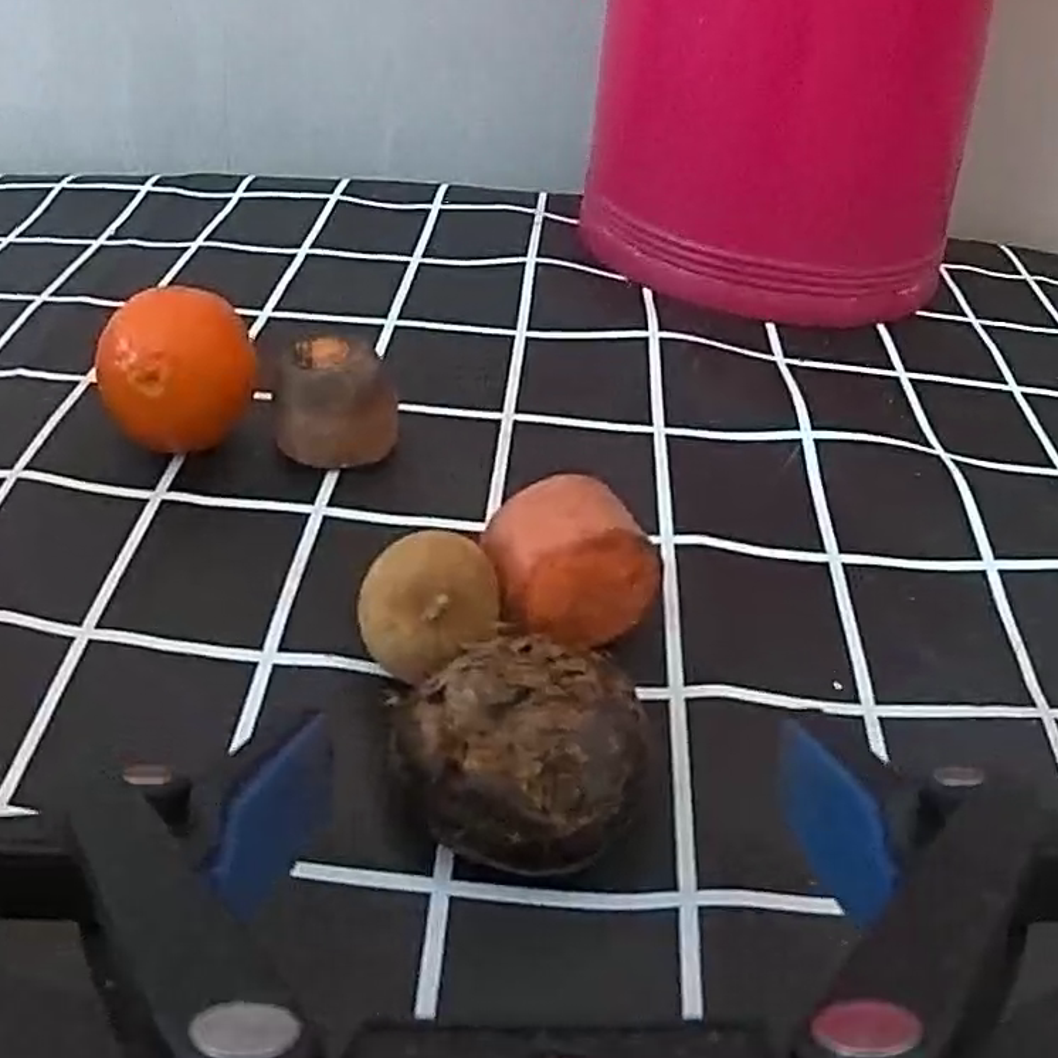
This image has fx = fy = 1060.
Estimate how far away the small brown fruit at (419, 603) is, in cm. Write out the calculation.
Physical span ≈ 2.6 cm
Endpoints: (363, 639), (488, 560)
Apparent span = √((488 − 363)² + (639 − 560)²) = 148 px
Depth = focal length × physical span ÷ apparent span = 1060 × 2.6 ÷ 148 = 18.6 cm
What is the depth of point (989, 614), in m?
0.222
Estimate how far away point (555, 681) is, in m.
0.163
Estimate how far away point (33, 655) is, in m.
0.188
